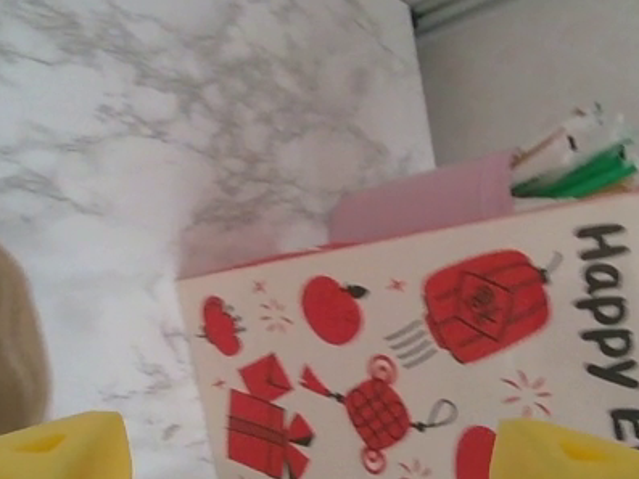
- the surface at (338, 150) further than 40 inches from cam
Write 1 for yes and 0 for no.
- 0
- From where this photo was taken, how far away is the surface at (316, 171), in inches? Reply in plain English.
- Relative to the camera, the surface at (316, 171) sits at a depth of 21.1 inches.
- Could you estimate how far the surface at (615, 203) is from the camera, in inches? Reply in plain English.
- From the lens, the surface at (615, 203) is about 9.8 inches away.
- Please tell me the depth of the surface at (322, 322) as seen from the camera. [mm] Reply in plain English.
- The surface at (322, 322) lies at roughly 336 millimeters from the camera.
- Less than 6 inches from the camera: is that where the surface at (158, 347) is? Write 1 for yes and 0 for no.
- 0
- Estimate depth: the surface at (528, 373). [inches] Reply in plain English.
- From the viewpoint of this photo, the surface at (528, 373) is 10.8 inches away.
